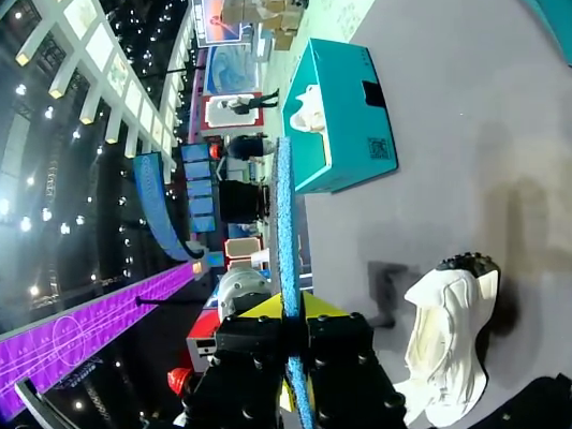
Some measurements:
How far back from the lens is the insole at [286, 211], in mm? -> About 99 millimeters.
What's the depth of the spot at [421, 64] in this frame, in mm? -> About 264 millimeters.
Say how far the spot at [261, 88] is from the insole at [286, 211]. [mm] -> About 7761 millimeters.
